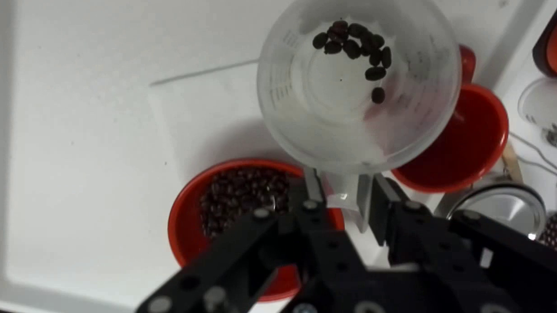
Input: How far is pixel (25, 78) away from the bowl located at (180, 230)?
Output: 20.0 cm.
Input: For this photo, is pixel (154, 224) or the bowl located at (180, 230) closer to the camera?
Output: The bowl located at (180, 230).
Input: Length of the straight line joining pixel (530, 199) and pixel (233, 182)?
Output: 27.6 cm.
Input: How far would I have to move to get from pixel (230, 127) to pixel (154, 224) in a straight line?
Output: 15.3 cm.
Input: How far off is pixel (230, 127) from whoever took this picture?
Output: 31.6 cm.
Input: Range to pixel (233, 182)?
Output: 30.4 cm.
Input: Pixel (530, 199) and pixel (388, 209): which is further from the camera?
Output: Pixel (530, 199).
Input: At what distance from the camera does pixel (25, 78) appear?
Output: 30.7 cm.
